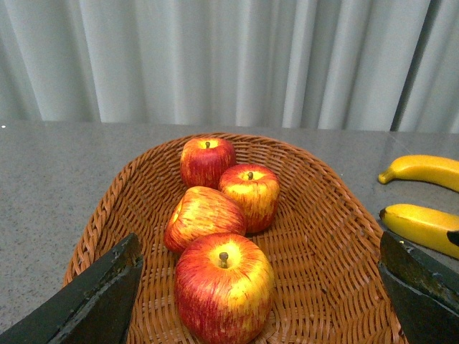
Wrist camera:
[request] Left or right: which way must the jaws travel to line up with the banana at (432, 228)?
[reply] Right.
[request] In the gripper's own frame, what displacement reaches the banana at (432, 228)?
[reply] Right: 8.2 inches; down: 5.1 inches; forward: 6.1 inches.
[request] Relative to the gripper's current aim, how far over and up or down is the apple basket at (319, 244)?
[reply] Right: 3.2 inches; down: 5.2 inches.
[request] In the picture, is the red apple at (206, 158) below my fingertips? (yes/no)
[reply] No.
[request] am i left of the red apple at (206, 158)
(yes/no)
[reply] No.
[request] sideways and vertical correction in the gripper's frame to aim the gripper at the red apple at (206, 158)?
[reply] Left: 1.4 inches; down: 2.9 inches.
